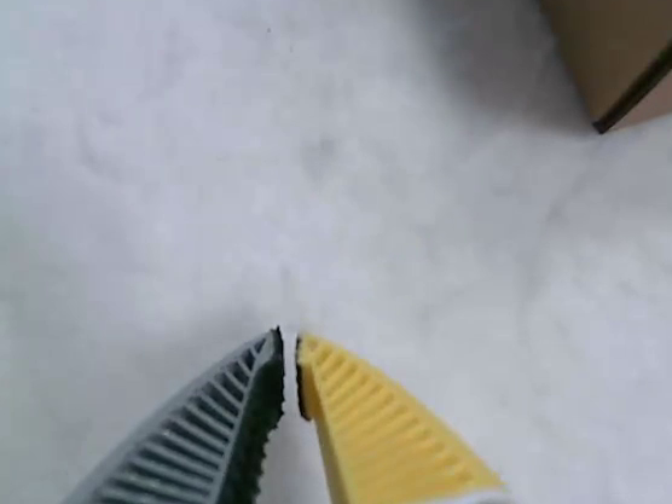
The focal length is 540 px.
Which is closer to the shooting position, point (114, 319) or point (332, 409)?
point (332, 409)

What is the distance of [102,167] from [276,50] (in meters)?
0.07

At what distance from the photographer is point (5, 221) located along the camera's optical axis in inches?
7.28

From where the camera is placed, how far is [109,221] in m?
0.18

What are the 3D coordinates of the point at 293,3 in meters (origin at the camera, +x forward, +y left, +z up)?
(0.190, 0.015, 0.087)

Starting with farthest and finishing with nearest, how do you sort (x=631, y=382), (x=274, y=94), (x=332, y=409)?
(x=274, y=94) → (x=631, y=382) → (x=332, y=409)

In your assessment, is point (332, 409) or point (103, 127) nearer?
point (332, 409)

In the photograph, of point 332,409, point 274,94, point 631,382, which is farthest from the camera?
point 274,94

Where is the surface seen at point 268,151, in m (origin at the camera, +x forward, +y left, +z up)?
(0.181, 0.022, 0.034)

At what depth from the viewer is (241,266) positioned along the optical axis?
0.17m

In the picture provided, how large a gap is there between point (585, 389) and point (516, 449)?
0.03 metres

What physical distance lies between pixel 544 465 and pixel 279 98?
0.14m

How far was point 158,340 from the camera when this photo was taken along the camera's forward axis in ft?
0.56

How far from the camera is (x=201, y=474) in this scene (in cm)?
8.8

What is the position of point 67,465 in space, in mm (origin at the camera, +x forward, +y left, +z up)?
(167, 83, -66)

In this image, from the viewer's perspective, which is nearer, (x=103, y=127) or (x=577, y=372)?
(x=577, y=372)

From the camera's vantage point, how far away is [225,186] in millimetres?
180

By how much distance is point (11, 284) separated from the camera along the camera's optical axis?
0.18 m

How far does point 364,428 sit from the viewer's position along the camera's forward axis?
10.0 cm

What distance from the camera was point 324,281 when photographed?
171mm

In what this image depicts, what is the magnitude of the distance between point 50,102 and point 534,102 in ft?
0.55

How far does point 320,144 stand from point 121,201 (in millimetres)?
70
